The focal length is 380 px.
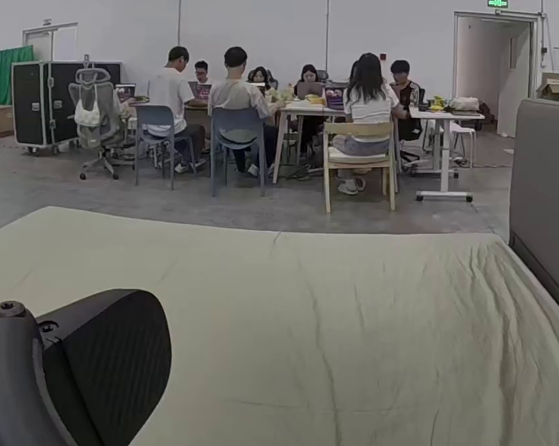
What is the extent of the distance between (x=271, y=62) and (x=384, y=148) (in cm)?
359.5

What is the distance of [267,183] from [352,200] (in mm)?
969

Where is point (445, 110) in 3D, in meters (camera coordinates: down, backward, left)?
(-0.937, -2.897, -1.411)

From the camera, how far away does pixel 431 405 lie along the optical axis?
24.81 inches

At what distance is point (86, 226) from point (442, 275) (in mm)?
1353

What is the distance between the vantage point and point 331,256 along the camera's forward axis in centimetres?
124.0

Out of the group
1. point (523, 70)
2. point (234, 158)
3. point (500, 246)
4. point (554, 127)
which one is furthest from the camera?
point (523, 70)

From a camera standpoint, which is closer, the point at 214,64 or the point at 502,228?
the point at 502,228

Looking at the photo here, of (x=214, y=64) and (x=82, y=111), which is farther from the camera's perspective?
(x=214, y=64)

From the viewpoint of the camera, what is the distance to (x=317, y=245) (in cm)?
132.0

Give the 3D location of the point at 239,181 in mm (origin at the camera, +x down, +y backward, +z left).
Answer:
(-407, -3900, 415)

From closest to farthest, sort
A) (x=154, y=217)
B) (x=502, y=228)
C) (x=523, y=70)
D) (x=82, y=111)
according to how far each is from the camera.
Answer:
(x=502, y=228) < (x=154, y=217) < (x=82, y=111) < (x=523, y=70)

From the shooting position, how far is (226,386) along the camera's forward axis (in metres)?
0.74

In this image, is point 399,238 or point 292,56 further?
point 292,56

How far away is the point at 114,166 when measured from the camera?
4.43 m

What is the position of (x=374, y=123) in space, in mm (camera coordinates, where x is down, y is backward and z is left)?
(-739, -2697, -707)

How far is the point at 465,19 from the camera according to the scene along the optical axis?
509.4 centimetres

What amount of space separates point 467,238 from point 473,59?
5824mm

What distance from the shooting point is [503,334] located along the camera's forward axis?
2.480 feet

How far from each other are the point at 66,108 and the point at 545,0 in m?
7.86

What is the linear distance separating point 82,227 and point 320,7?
5.21 m

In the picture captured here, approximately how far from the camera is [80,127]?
3.69 m

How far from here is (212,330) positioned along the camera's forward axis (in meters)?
0.91
